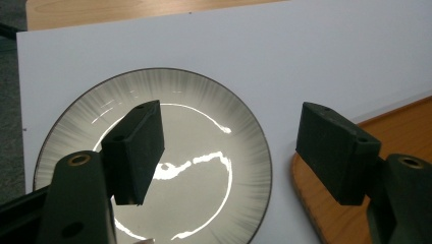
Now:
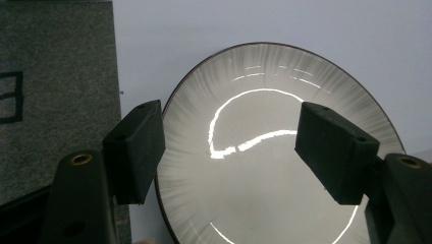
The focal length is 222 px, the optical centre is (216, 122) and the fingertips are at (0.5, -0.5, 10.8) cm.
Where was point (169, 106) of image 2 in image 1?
[51, 134]
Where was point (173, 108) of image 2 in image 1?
[56, 135]
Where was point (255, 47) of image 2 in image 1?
[134, 74]
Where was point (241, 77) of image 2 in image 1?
[130, 100]
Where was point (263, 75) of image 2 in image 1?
[150, 95]
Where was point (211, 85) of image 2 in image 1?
[99, 111]
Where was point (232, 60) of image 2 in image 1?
[116, 87]
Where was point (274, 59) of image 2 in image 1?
[156, 80]
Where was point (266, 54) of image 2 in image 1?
[147, 77]
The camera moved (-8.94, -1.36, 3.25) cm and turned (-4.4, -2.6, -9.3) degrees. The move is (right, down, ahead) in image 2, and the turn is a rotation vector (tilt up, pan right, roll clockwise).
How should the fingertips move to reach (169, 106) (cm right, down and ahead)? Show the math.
Match in image 1: (51, 134)
Lens distortion: small
With the camera's turn undone = (51, 134) rotated by (4.4, 2.6, 9.3) degrees = (67, 92)
Disparity in x = 67 - 169 = -102 px
Pixels from centre = 67 - 216 = -149 px
Depth = (focal length * move right - pixels from centre * move ahead) / disparity = (222 * (-8.94) - (-149) * 3.25) / (-102) = (-1984.68 - (-484.25)) / (-102) = -1500.43 / (-102) = 14.7 cm
Right of the camera = (x - centre x) * depth / focal length = (169 - 216) * 14.7 / 222 = -3.1 cm
Down from the camera = (y - centre y) * depth / focal length = (106 - 122) * 14.7 / 222 = -1.1 cm
From the fingertips = (right, down, depth) - fingertips = (-3.1, -1.1, 14.7) - (0.5, -0.5, 10.8) = (-3.6, -0.6, 3.9) cm
Between the fingers? no
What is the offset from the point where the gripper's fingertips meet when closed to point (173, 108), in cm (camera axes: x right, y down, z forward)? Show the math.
Match in image 1: (56, 135)
Lens distortion: small
With the camera's turn undone = (56, 135) rotated by (4.4, 2.6, 9.3) degrees = (72, 93)
Disparity in x = 72 - 173 = -101 px
Pixels from centre = 72 - 216 = -144 px
Depth = (focal length * move right - pixels from centre * move ahead) / disparity = (222 * (-8.94) - (-144) * 3.25) / (-101) = (-1984.68 - (-468)) / (-101) = -1516.68 / (-101) = 15.0 cm
Right of the camera = (x - centre x) * depth / focal length = (173 - 216) * 15.0 / 222 = -2.9 cm
Down from the camera = (y - centre y) * depth / focal length = (108 - 122) * 15.0 / 222 = -0.9 cm
From the fingertips = (right, down, depth) - fingertips = (-2.9, -0.9, 15.0) - (0.5, -0.5, 10.8) = (-3.4, -0.4, 4.2) cm
Between the fingers? no
